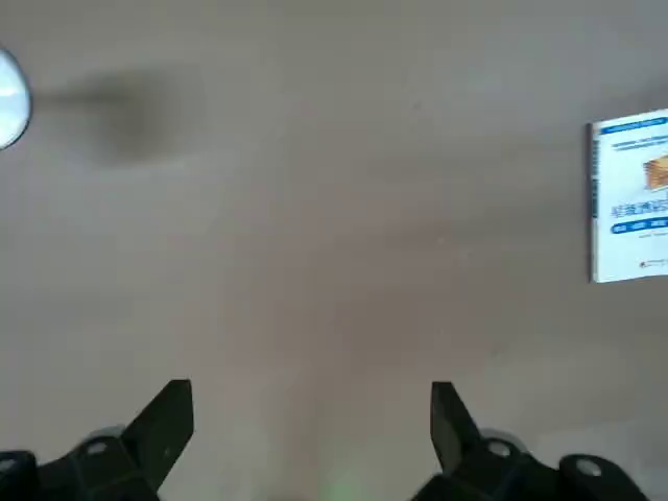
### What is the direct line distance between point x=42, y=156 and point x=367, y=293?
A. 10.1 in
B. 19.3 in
B. 19.3 in

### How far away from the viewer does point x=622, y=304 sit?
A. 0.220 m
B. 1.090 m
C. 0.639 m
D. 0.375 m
C. 0.639 m

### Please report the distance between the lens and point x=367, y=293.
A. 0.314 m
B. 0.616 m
B. 0.616 m

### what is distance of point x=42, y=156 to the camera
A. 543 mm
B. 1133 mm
A. 543 mm

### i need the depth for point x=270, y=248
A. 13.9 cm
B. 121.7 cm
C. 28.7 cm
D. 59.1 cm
D. 59.1 cm

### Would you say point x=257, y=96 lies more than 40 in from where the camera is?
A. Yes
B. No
B. No

